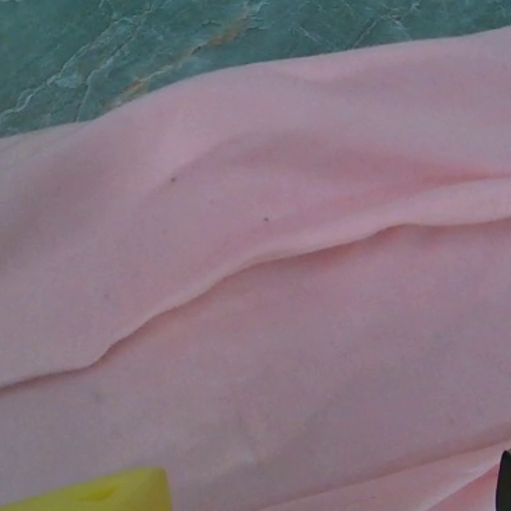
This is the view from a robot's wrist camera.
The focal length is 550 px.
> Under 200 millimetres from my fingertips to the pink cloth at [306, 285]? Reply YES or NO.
YES
